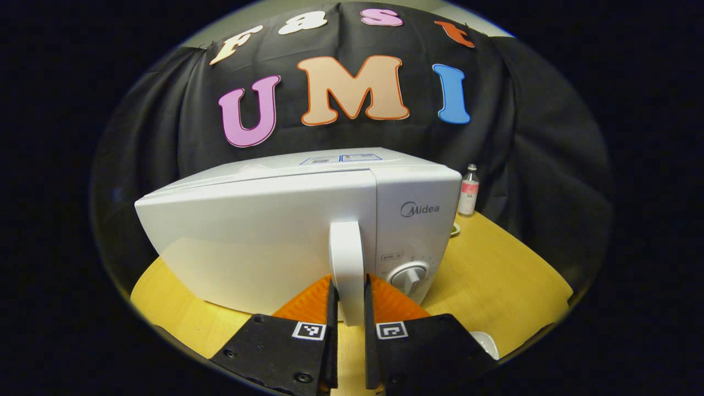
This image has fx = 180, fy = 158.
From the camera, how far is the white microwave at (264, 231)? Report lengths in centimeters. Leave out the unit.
11.9

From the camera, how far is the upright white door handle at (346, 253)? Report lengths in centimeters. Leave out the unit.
10.3

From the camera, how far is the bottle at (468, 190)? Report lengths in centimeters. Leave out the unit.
42.4

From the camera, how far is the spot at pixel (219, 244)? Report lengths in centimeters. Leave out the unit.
12.3

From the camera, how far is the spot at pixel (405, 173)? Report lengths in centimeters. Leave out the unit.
11.4

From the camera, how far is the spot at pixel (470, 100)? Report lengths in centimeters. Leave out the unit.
43.5

